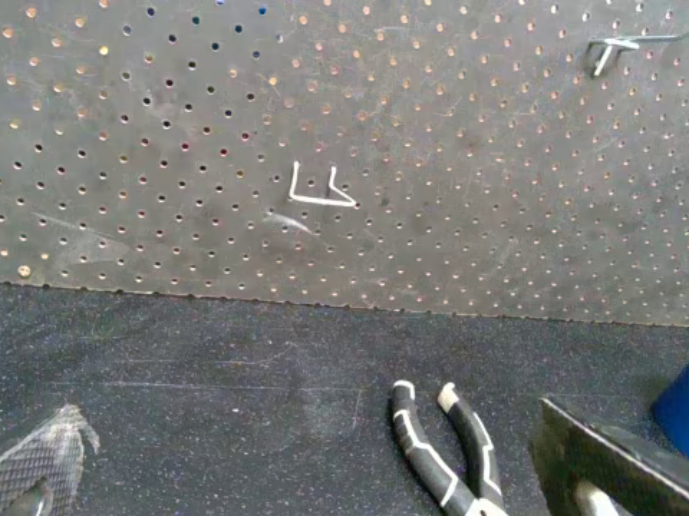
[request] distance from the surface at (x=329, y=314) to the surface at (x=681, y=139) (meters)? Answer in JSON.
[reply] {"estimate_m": 0.312}
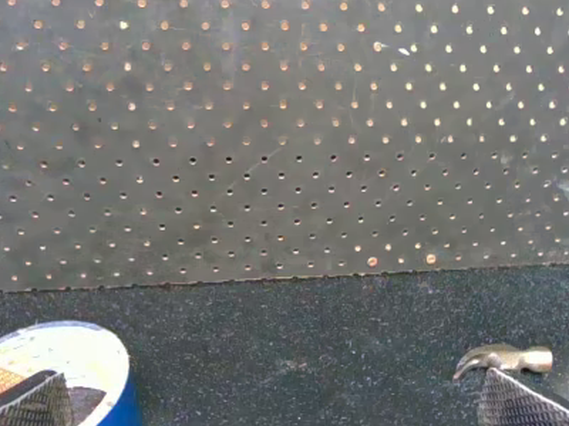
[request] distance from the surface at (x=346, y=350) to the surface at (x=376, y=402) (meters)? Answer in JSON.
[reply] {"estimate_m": 0.046}
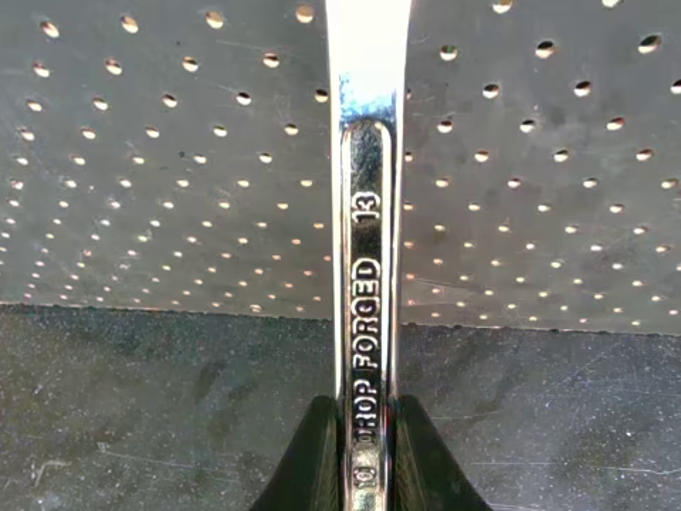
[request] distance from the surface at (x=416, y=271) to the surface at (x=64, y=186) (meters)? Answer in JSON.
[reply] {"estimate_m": 0.161}
